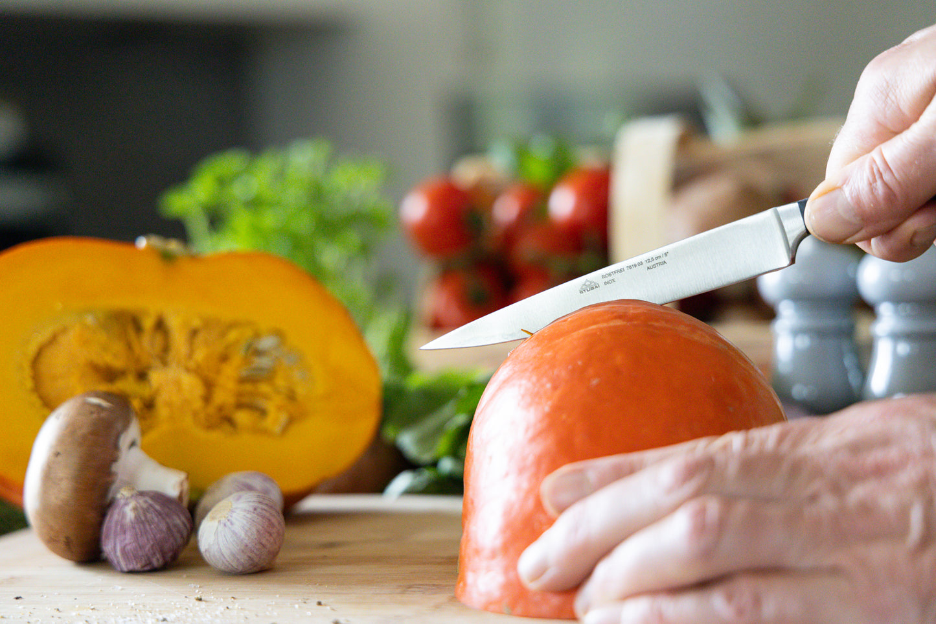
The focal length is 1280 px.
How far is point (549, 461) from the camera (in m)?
0.376
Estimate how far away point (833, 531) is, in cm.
34.6
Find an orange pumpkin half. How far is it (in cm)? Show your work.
Location: (588, 419)
Endpoints: (456, 590), (703, 323)
Span in pixels = √((703 - 456)² + (590 - 323)²) = 364 px
Actual span ≈ 10.9 cm
Distance from the camera = focal length × actual span / span in pixels = 1280 × 10.9 / 364 = 38.3 cm
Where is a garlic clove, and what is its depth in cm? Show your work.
Location: (144, 531)
Endpoints: (101, 545), (190, 514)
Span in pixels = √((190 - 101)² + (545 - 514)²) = 94 px
Actual span ≈ 3.2 cm
Distance from the camera = focal length × actual span / span in pixels = 1280 × 3.2 / 94 = 43.6 cm
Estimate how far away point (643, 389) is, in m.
0.377
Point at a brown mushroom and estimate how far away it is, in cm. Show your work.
Location: (88, 472)
Endpoints: (46, 545), (127, 401)
Span in pixels = √((127 - 46)² + (545 - 401)²) = 165 px
Actual span ≈ 5.7 cm
Distance from the camera = focal length × actual span / span in pixels = 1280 × 5.7 / 165 = 44.2 cm
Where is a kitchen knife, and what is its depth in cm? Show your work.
Location: (651, 275)
Endpoints: (424, 346), (803, 228)
Span in pixels = √((803 - 424)² + (346 - 228)²) = 397 px
Actual span ≈ 13.7 cm
Distance from the camera = focal length × actual span / span in pixels = 1280 × 13.7 / 397 = 44.2 cm
